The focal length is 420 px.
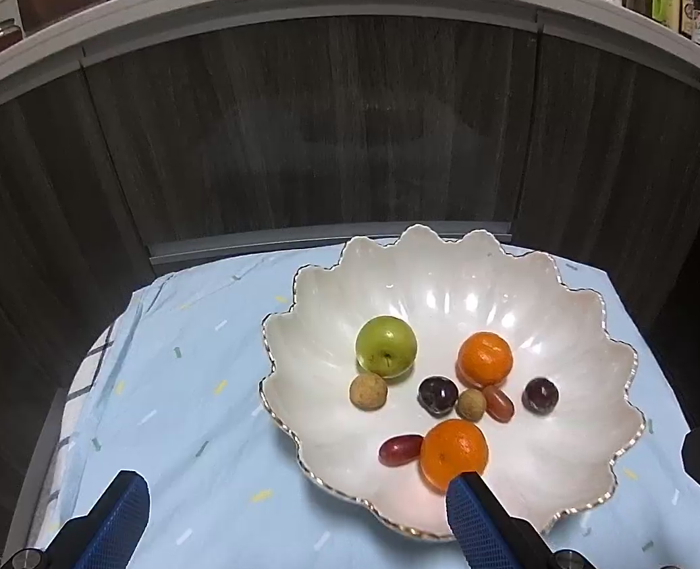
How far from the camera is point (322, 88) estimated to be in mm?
490

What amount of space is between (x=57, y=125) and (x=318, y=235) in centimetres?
42.6

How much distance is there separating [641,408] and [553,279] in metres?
0.15

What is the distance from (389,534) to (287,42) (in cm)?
51.8

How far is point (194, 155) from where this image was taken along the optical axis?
526 millimetres

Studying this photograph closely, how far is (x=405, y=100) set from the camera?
0.51 m

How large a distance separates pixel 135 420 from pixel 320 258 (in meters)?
0.27

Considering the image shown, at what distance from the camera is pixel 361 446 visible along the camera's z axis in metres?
0.28

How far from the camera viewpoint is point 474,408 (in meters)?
0.29

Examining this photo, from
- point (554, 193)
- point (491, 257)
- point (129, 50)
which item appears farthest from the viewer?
point (554, 193)

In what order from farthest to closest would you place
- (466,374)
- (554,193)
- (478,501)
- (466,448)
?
(554,193) > (466,374) > (466,448) > (478,501)

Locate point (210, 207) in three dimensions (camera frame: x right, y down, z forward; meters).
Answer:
(-0.200, -0.119, 0.582)

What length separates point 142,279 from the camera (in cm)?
64.5

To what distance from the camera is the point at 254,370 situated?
34.3 centimetres

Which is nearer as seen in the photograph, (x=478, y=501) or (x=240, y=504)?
(x=478, y=501)

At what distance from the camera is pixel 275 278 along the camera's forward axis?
1.451 feet

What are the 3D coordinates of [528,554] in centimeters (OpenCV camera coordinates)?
(4.0, 5.3, 6.8)

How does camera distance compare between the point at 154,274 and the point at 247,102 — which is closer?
the point at 247,102

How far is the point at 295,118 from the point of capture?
0.51 m

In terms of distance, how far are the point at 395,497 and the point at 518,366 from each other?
6.60 inches

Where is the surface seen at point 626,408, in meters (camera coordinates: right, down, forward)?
(0.203, 0.077, 0.243)

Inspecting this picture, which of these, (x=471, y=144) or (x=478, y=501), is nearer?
(x=478, y=501)

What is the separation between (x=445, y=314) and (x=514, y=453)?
14.5 cm
